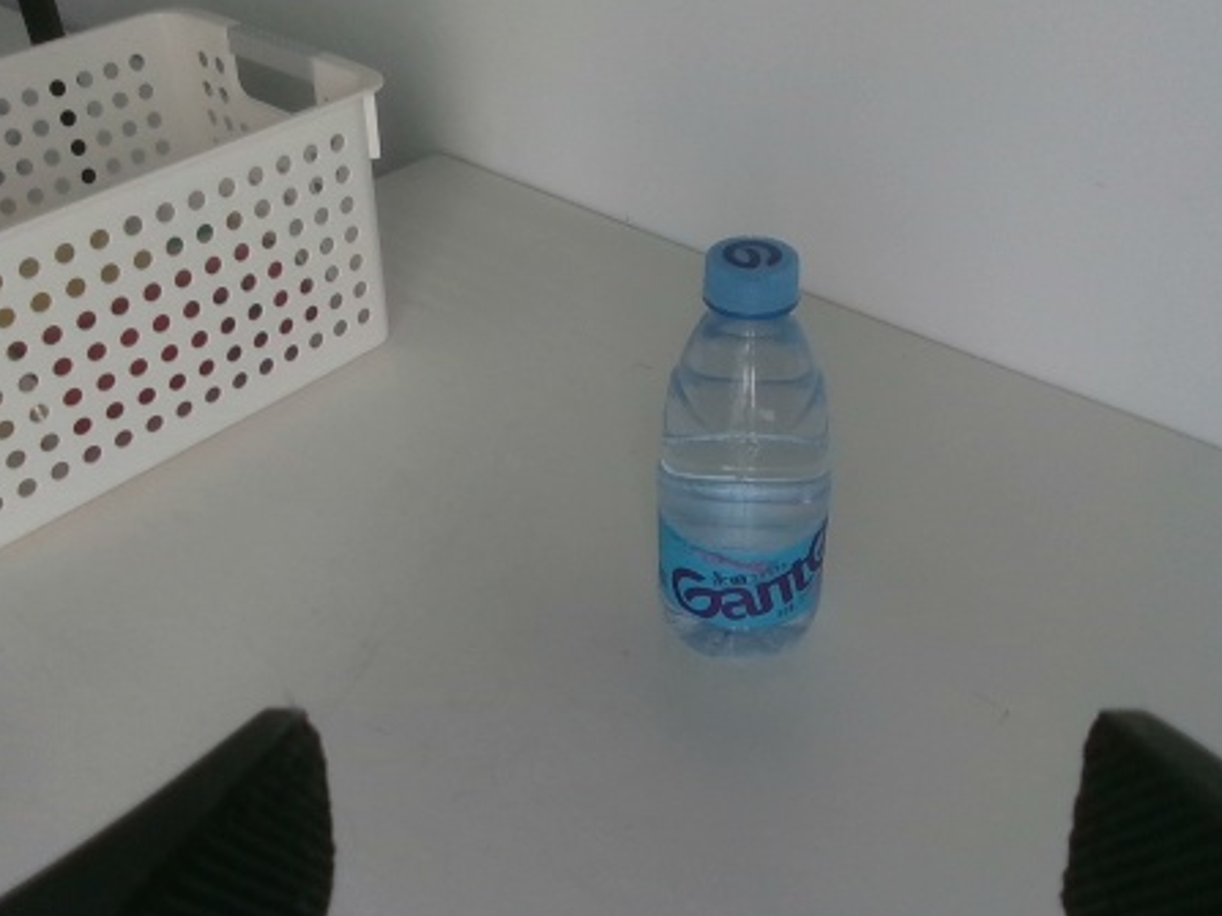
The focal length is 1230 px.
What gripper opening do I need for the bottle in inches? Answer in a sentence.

A grasp on the bottle requires a jaw opening of about 2.4 inches.

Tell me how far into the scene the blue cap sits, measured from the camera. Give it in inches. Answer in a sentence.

The z-distance from the camera to the blue cap is 16.1 inches.

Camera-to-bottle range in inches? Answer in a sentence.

Measured from the camera, the bottle is 17.2 inches away.

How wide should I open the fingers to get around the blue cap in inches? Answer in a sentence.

Measured across, the blue cap comes to 1.2 inches.

